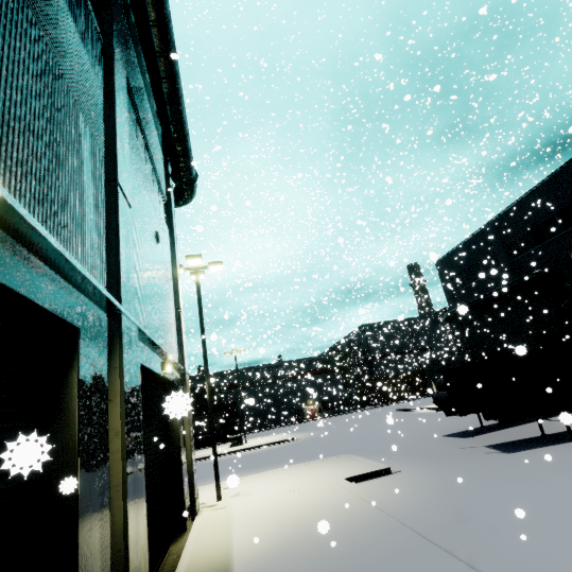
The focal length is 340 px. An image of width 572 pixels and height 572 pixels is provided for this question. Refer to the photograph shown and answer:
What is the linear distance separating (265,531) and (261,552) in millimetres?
1338

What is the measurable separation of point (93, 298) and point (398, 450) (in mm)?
17247

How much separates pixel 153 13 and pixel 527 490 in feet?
52.3

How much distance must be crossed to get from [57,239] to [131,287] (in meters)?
2.34

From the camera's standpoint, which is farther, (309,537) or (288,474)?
(288,474)

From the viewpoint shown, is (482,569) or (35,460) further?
(482,569)

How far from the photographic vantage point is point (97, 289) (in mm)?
4571

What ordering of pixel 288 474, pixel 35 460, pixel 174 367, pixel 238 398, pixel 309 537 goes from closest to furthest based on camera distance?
pixel 35 460 < pixel 309 537 < pixel 174 367 < pixel 288 474 < pixel 238 398

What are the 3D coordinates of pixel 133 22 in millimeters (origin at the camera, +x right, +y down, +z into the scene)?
(-4636, -8020, 11017)

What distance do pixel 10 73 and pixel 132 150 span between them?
595 centimetres

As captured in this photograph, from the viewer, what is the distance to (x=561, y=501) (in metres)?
7.37

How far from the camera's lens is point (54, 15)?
5.04 m

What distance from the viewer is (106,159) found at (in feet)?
21.5

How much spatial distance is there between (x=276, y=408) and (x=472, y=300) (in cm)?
4039

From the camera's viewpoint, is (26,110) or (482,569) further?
(482,569)

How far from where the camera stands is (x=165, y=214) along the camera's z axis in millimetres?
15164

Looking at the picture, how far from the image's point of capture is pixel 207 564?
24.0ft

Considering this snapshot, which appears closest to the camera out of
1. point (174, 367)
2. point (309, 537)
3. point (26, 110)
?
point (26, 110)

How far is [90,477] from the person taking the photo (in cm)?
417

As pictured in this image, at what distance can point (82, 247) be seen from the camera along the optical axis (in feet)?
16.1

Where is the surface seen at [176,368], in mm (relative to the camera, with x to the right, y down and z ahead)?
(-3719, 2882, 11747)

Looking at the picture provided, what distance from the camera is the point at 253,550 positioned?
297 inches

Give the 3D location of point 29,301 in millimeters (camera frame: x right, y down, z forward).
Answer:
(-2482, 167, 3419)
